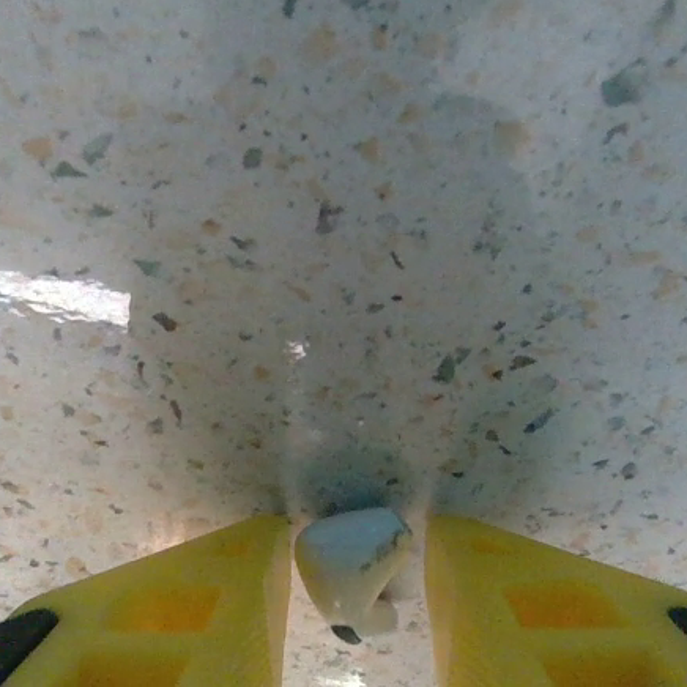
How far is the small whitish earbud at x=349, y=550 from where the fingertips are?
0.8 centimetres
